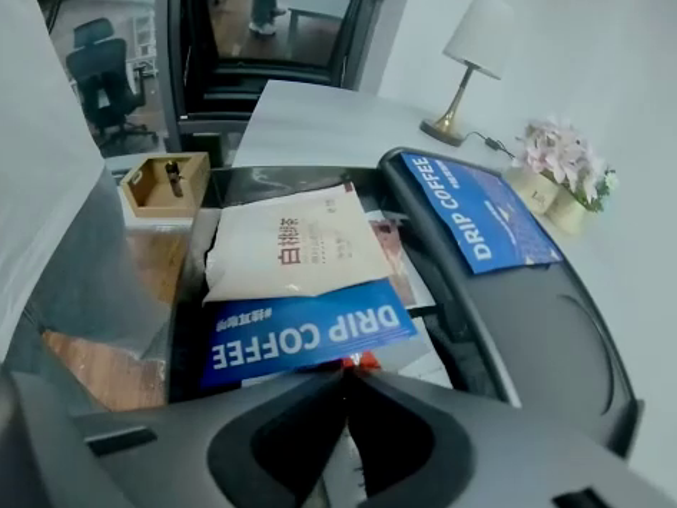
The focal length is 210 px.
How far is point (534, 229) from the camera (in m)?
0.139
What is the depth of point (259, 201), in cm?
15.0
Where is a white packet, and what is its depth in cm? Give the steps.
Position in the image: (307, 243)
Edge pixels: (206, 264), (372, 231)
Size in pixels = sqrt((372 - 206)^2 + (264 - 231)^2) = 169 px
Actual size: about 9.6 cm
Depth = focal length * actual size / size in pixels = 210 * 9.6 / 169 = 11.9 cm
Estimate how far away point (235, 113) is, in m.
0.952
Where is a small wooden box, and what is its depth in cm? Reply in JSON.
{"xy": [148, 191], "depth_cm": 98.0}
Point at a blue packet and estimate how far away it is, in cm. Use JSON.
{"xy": [259, 335], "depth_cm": 9.3}
